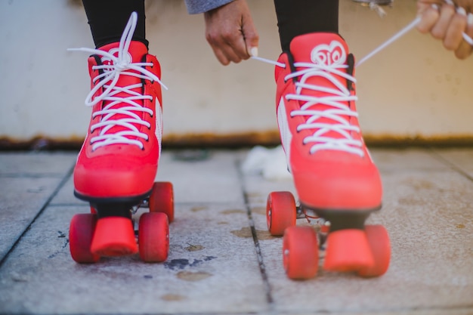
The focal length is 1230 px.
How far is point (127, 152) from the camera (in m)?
1.416
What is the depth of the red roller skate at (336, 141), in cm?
138.0
